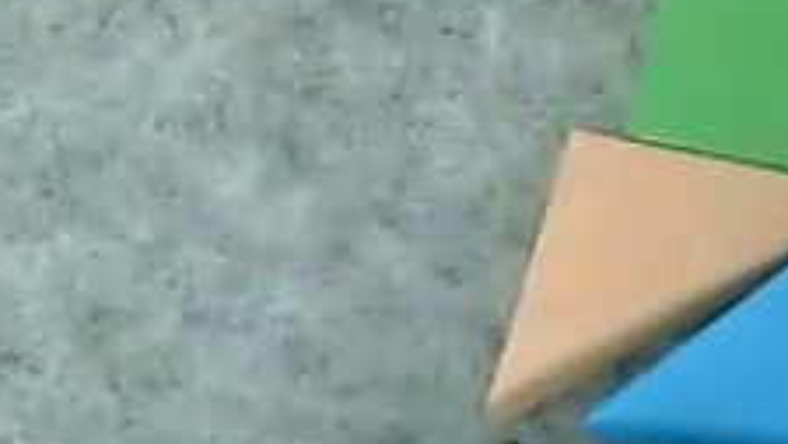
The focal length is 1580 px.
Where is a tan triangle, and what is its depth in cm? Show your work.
Position in the image: (660, 253)
Edges: (580, 130), (695, 322)
Span in the image = sqrt((695 - 580)^2 + (322 - 130)^2) = 224 px
True span: about 2.3 cm
Distance = focal length * true span / span in the image = 1580 * 2.3 / 224 = 16.2 cm
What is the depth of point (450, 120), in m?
0.182
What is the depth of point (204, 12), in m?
0.195
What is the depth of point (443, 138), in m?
0.181
